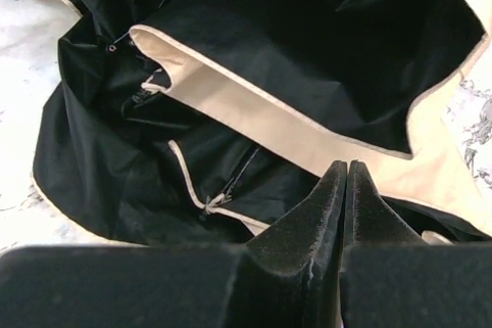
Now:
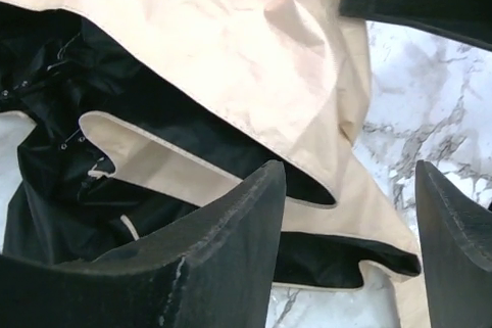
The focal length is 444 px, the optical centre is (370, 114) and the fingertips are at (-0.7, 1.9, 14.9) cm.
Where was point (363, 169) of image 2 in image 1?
[446, 129]
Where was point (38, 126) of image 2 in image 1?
[84, 18]
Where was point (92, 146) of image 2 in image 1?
[143, 55]
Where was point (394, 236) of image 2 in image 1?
[471, 212]
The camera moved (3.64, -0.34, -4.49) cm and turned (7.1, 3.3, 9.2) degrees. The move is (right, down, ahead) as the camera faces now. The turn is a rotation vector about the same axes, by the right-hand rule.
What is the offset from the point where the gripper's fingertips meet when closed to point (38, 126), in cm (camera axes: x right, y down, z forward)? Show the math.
In image 1: (84, 18)
Lens distortion: small
Without the rotation = (84, 18) rotated by (-7.1, -3.3, -9.2) degrees = (43, 121)
Shift in x = 43 − 38 = 5 px, too small to triangulate
Estimated depth ≈ 22.3 cm
Right of the camera ≈ -17.0 cm
Down from the camera ≈ 0.6 cm
Offset = (right, down, depth) − fingertips = (-17.0, 0.6, 22.3) − (-0.7, 1.9, 14.9) = (-16.3, -1.3, 7.4) cm
Between the fingers? no
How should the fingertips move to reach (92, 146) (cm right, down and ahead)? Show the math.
In image 1: (143, 55)
Lens distortion: small, but the parallax is too slight for a reliable depth
Estimated depth ≈ 23.0 cm
Right of the camera ≈ -14.6 cm
Down from the camera ≈ 1.7 cm
Offset = (right, down, depth) − fingertips = (-14.6, 1.7, 23.0) − (-0.7, 1.9, 14.9) = (-13.9, -0.2, 8.1) cm
Between the fingers? no
